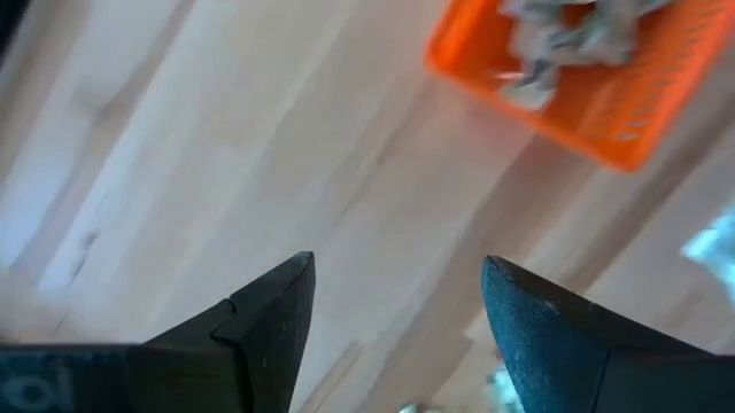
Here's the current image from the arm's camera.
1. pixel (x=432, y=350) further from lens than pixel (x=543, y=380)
Yep
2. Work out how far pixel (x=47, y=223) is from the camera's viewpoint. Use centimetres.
26.3 cm
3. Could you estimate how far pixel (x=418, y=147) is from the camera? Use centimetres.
23.3 cm
